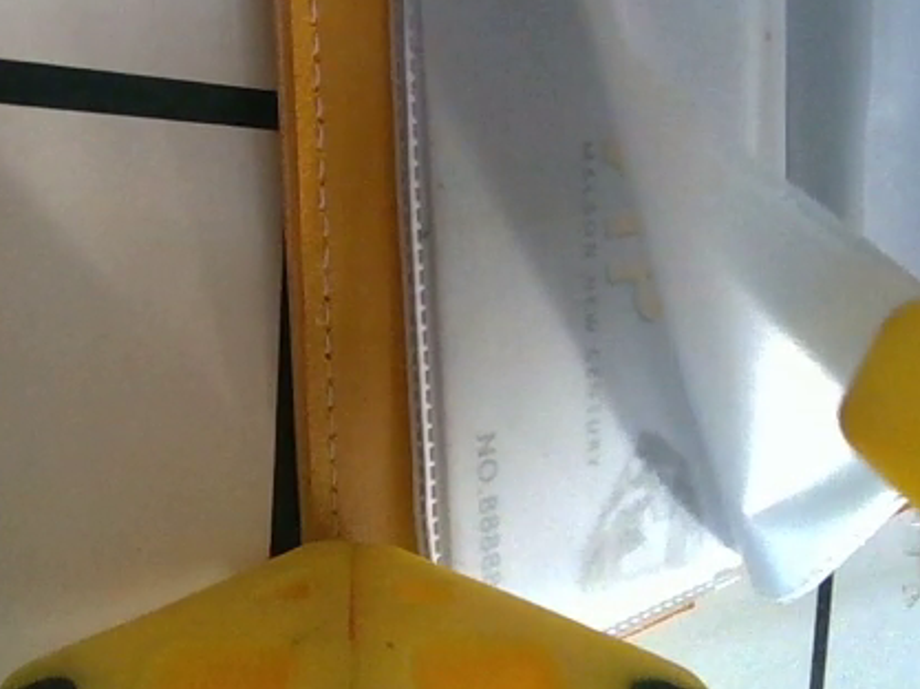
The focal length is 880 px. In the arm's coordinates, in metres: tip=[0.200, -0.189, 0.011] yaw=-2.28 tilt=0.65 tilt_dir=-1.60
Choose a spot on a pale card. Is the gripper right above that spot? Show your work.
Pale card: pixel (559, 376)
Where the gripper would land: (326, 573)
Gap right in the image ≈ 0.025 m
Gap up in the image ≈ 0.021 m
Image right, in the arm's axes = (cos(yaw), sin(yaw)) = (cos(-2.28), sin(-2.28)) = (-0.651, -0.759)
Image up, in the arm's axes = (-sin(yaw), cos(yaw)) = (0.759, -0.651)
Move = gap right × image right + gap up × image up = 0.025 × (-0.651, -0.759) + 0.021 × (0.759, -0.651) = (0.000, -0.033) m
Goal = tip + move = (0.200, -0.189) + (0.000, -0.033) = (0.200, -0.222) m
Distance to move = √(0.000² + (-0.033)²) = 0.033 m
Lined up (within 0.02 m)? 0.033 ≥ 0.02, so no
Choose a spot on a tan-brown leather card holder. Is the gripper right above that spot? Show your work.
Tan-brown leather card holder: pixel (327, 177)
Where the gripper would land: (326, 573)
Gap right in the image ≈ -0.004 m
Gap up in the image ≈ 0.044 m
Image right, in the arm's axes = (cos(yaw), sin(yaw)) = (cos(-2.28), sin(-2.28)) = (-0.651, -0.759)
Image up, in the arm's axes = (-sin(yaw), cos(yaw)) = (0.759, -0.651)
Move = gap right × image right + gap up × image up = -0.004 × (-0.651, -0.759) + 0.044 × (0.759, -0.651) = (0.036, -0.026) m
Goal = tip + move = (0.200, -0.189) + (0.036, -0.026) = (0.236, -0.215) m
Distance to move = √(0.036² + (-0.026)²) = 0.044 m
Lined up (within 0.02 m)? 0.044 ≥ 0.02, so no
